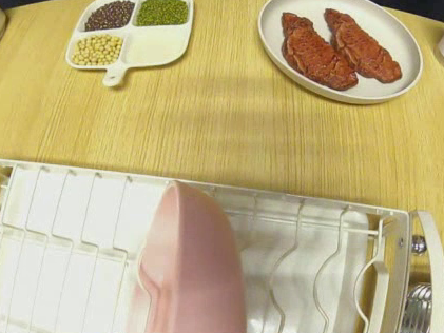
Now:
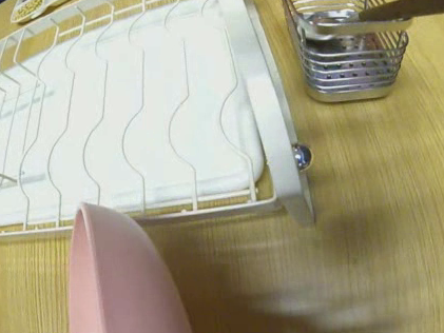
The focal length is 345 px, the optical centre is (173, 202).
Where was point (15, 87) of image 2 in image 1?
[71, 205]
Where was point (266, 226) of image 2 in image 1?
out of view
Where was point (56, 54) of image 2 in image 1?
[140, 187]
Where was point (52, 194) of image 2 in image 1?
out of view
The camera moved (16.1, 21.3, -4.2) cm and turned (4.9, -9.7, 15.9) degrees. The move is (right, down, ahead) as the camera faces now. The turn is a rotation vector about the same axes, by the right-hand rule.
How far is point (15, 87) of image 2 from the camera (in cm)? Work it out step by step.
Match in image 1: (71, 205)
Lens distortion: too large to triangulate
Depth by eye ≈ 37.4 cm
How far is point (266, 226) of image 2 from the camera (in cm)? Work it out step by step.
Match in image 1: out of view, so can't triangulate
Depth by eye ≈ 22.2 cm
